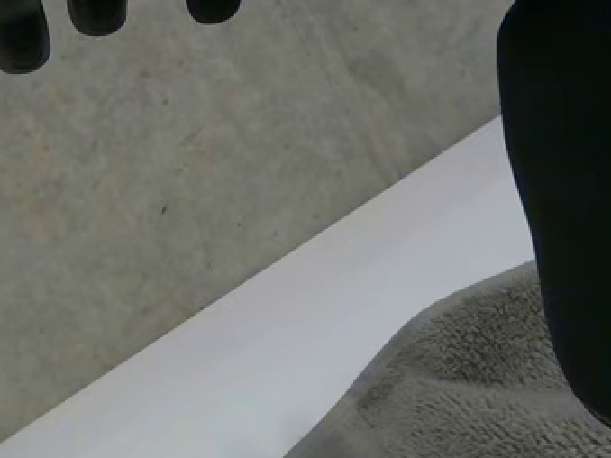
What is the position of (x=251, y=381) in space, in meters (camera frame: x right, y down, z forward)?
(-0.036, 0.101, 0.461)

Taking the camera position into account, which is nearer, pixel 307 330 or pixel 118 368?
pixel 307 330

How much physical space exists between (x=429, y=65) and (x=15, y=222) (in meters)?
0.419

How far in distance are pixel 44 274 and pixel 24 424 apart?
0.145m

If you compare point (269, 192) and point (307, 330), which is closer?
point (307, 330)

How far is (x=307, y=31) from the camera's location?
2.220ft

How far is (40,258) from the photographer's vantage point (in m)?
0.624

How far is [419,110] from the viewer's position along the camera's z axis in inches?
28.25

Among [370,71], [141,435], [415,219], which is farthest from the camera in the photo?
[370,71]

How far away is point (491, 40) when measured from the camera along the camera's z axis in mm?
734

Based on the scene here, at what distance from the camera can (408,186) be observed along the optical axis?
27.05 inches

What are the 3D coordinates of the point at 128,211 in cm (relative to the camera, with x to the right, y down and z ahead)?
(-16.3, -1.5, 64.4)

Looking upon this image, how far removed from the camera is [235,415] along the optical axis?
42.7cm

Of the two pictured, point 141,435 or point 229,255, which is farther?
point 229,255

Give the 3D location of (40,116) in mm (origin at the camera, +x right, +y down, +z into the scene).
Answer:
(-234, -99, 614)

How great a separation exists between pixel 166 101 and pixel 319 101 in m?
0.145

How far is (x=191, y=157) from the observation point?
0.657 m

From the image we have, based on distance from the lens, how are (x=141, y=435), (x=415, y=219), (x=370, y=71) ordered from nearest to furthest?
1. (x=141, y=435)
2. (x=415, y=219)
3. (x=370, y=71)

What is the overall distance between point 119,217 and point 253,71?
7.17 inches

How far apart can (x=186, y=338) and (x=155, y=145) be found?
0.584 ft

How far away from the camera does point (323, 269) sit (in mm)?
595

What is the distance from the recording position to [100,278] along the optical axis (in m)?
0.642
